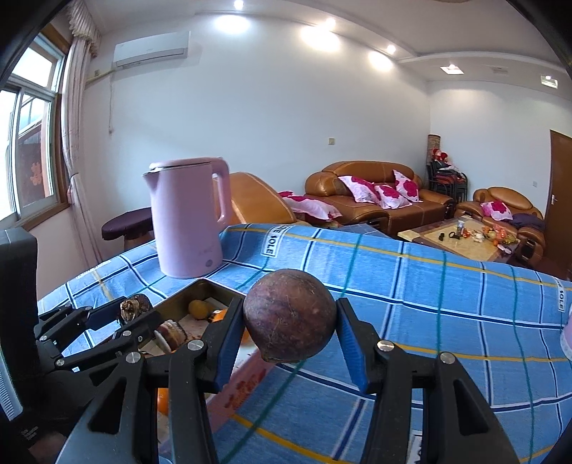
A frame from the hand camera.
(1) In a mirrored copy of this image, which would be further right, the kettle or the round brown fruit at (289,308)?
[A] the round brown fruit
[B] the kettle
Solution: [B] the kettle
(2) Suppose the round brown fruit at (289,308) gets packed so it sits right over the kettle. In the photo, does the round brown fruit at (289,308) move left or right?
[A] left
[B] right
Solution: [A] left
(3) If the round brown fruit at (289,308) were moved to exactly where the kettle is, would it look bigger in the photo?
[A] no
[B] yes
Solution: [A] no
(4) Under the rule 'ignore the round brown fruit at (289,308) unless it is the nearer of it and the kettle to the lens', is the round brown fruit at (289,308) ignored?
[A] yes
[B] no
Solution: [B] no
